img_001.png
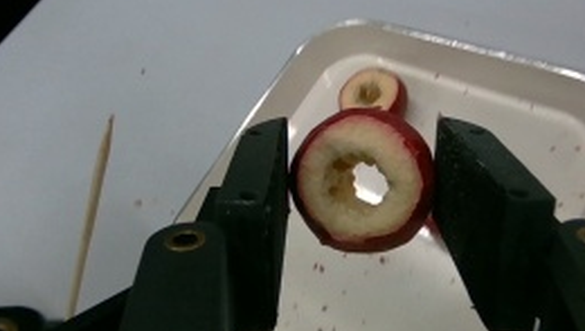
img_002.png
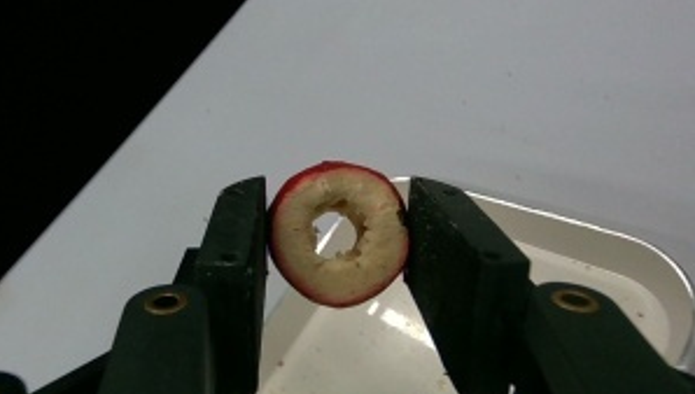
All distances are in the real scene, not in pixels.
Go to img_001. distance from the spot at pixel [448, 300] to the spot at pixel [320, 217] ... 10.8 centimeters
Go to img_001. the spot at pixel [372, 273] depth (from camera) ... 18.8 centimeters
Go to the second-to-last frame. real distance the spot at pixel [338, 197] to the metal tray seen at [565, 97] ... 13.3 centimeters
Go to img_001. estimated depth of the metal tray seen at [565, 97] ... 17.3 centimeters
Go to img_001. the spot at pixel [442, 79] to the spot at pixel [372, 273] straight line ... 8.9 centimeters
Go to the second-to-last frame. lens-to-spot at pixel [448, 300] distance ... 17.0 centimeters
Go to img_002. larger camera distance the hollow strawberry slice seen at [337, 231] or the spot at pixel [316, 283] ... The hollow strawberry slice seen at [337, 231]
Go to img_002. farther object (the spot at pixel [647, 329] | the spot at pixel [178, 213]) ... The spot at pixel [178, 213]
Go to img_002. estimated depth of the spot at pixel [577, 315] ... 6.7 centimeters
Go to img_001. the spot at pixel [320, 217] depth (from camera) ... 8.3 centimeters
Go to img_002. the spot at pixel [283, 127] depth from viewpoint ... 37.5 centimeters
